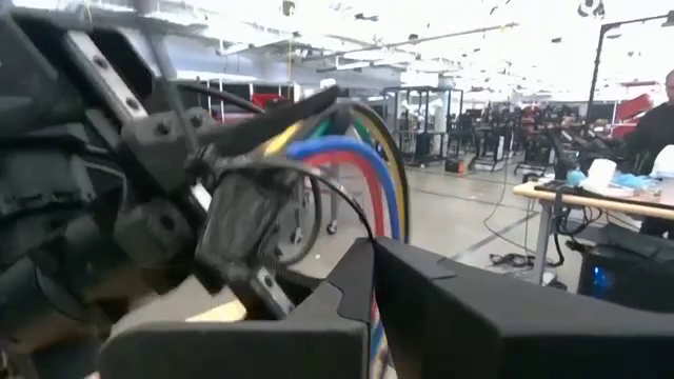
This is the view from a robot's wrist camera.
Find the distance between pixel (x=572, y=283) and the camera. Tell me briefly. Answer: From the lens, pixel (x=572, y=283) is about 2.6 m away.
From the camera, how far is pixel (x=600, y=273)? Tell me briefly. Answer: Pixel (x=600, y=273) is at a depth of 2.0 m.
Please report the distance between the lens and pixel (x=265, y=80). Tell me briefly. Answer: Looking through the camera, pixel (x=265, y=80) is about 5.0 m away.
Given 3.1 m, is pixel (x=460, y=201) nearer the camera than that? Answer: nope
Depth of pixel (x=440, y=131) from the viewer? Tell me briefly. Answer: In this image, the depth of pixel (x=440, y=131) is roughly 5.4 m.
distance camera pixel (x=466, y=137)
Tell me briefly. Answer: The distance from the camera to pixel (x=466, y=137) is 5.3 m.
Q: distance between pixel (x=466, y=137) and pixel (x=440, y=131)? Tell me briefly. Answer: The actual distance between pixel (x=466, y=137) and pixel (x=440, y=131) is close to 0.4 m.
